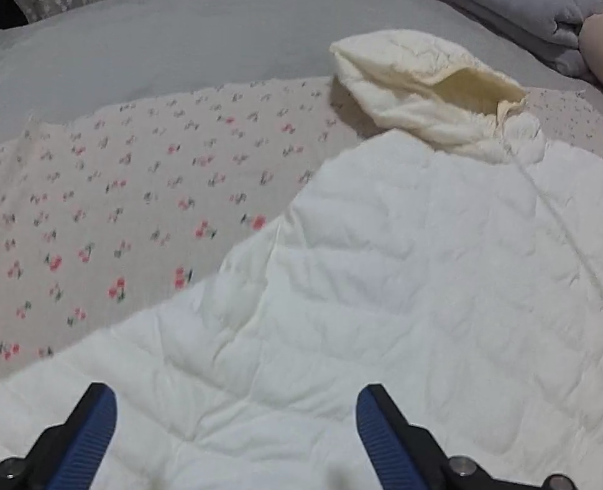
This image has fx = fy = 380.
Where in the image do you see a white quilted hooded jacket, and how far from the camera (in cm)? (406, 284), 21.6 cm
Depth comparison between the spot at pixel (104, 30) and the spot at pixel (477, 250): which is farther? the spot at pixel (104, 30)
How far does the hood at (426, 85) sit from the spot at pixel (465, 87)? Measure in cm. 5.7 cm
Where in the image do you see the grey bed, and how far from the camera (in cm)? (140, 22), 66.4 cm
